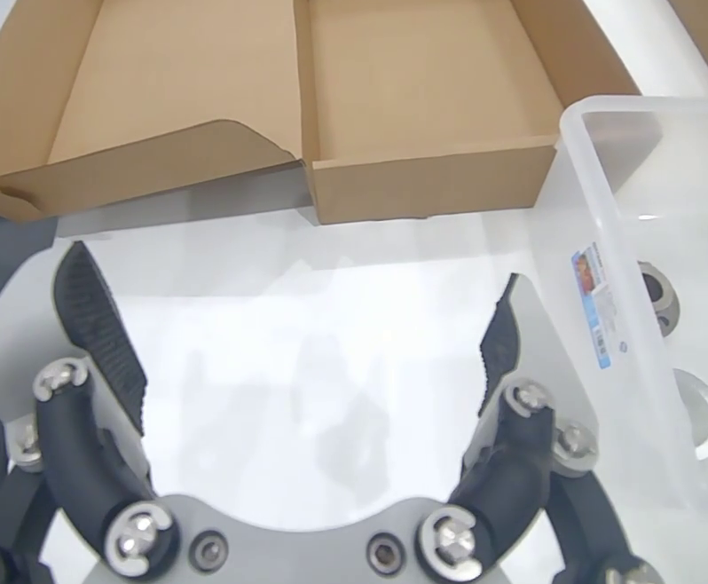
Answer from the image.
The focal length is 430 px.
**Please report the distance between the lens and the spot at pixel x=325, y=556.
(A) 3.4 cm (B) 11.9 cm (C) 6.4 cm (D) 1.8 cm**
(C) 6.4 cm

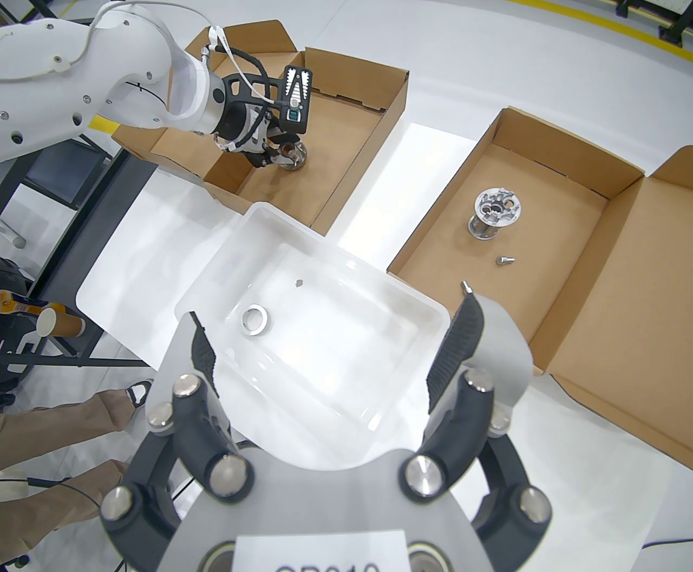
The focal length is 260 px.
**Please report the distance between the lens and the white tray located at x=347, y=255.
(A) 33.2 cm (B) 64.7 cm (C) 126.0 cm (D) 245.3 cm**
(A) 33.2 cm

